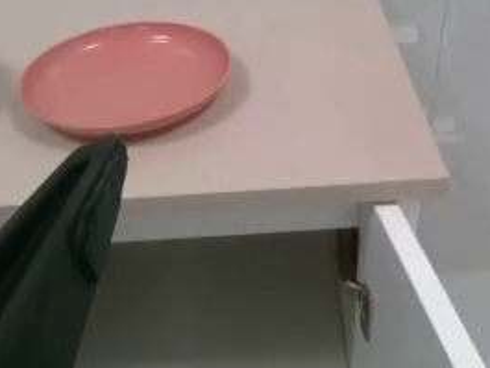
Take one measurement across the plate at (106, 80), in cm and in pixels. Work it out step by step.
Actual size ≈ 16.3 cm
Edges: (20, 87), (228, 72)
Apparent size = √((228 − 20)² + (87 − 72)²) = 209 px
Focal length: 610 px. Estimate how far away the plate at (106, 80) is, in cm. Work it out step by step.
Depth = focal length × actual size ÷ apparent size = 610 × 16.3 ÷ 209 = 47.6 cm
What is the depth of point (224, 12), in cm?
61.2
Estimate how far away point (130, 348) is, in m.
0.714
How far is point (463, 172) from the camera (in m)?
1.204
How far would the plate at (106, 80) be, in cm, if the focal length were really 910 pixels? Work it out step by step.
Depth = focal length × actual size ÷ apparent size = 910 × 16.3 ÷ 209 = 71.0 cm
